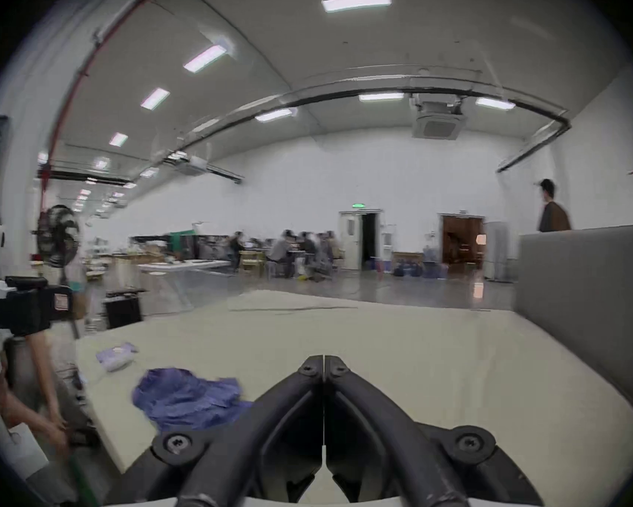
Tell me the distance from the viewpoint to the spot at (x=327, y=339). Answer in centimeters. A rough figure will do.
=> 82 centimeters
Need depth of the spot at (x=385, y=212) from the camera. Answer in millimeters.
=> 6821 millimeters
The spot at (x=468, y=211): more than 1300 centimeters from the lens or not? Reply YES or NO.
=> NO
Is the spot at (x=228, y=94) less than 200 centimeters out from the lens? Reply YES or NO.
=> NO
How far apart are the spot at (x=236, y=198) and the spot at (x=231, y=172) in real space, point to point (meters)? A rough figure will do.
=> 1.45 meters
